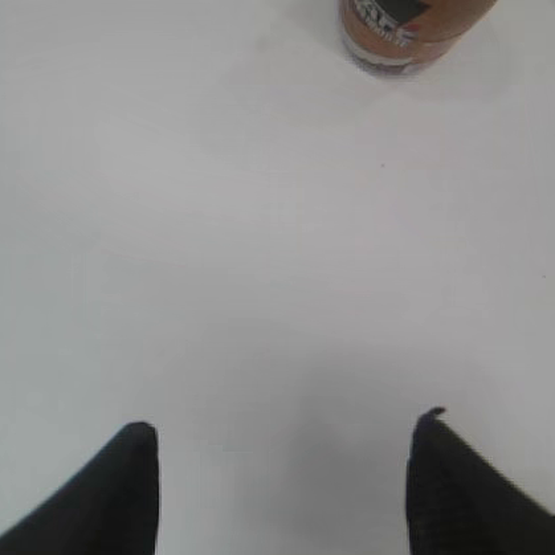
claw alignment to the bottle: right: 47 millimeters, then up: 76 millimeters
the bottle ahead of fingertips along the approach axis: 187 millimeters
